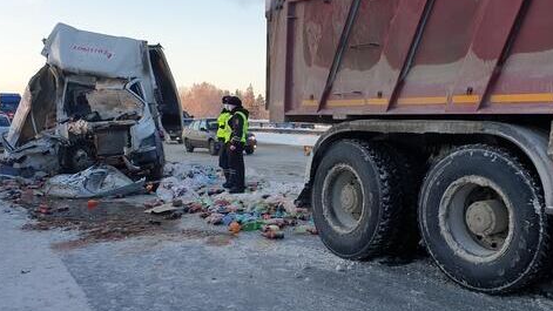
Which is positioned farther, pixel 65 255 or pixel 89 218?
pixel 89 218

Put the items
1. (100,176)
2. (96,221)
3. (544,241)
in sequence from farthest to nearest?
1. (100,176)
2. (96,221)
3. (544,241)

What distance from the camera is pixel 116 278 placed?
474 centimetres

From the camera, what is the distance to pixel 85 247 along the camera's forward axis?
5.97 m

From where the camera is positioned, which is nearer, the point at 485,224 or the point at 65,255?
the point at 485,224

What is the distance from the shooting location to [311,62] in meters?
5.76

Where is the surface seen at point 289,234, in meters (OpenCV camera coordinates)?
(0.15, 0.87, 6.36)

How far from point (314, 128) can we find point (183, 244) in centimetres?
2385

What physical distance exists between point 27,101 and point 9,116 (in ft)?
37.5

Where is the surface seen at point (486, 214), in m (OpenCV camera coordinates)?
(1.52, 0.42, 4.08)

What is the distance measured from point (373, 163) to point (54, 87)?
377 inches

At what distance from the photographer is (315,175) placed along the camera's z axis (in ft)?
19.2

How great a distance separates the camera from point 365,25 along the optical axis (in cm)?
510

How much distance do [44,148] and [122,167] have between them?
183 centimetres

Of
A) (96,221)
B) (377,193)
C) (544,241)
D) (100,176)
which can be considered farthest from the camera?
(100,176)

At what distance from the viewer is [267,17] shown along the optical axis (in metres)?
6.47

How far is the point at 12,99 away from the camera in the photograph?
31954 millimetres

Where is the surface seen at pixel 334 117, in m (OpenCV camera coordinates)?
(0.56, -0.37, 5.59)

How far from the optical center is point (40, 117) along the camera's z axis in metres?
12.8

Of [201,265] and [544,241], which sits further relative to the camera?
[201,265]

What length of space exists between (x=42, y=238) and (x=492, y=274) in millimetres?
4734

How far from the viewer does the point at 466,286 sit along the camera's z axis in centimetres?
415

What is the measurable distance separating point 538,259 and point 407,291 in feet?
3.18
